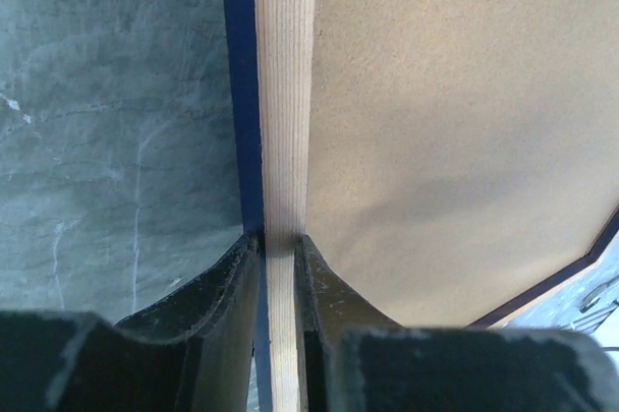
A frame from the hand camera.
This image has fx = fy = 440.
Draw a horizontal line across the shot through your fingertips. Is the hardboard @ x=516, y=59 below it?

No.

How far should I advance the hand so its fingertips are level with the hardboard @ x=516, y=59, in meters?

~0.062 m.

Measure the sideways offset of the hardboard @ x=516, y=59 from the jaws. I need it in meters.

Right by 0.089 m.

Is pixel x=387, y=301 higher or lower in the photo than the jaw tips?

Lower.

